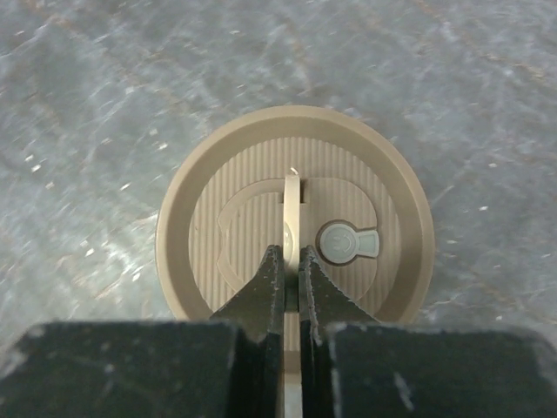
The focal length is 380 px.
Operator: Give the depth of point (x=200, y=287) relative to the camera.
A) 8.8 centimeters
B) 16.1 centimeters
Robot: B
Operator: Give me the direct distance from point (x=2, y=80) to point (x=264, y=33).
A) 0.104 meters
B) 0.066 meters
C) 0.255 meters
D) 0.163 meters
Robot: D
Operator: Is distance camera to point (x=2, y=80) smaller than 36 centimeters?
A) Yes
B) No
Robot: A
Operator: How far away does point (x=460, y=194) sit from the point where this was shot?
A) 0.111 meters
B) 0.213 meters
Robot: B
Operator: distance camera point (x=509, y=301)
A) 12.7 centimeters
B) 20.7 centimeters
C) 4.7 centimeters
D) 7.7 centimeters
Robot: B
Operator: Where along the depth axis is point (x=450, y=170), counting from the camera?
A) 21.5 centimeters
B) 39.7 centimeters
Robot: A
